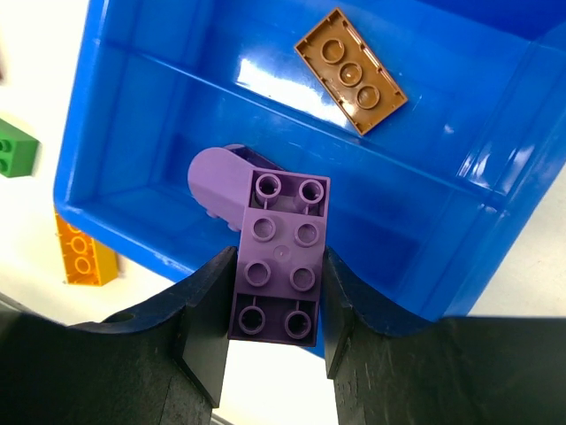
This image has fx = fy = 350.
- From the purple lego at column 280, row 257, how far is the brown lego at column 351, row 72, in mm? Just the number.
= 123
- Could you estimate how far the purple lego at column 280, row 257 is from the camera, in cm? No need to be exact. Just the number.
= 13
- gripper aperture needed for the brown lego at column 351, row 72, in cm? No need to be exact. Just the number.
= 3
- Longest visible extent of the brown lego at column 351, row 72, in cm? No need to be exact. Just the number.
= 6
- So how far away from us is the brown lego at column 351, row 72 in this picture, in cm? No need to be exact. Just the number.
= 19
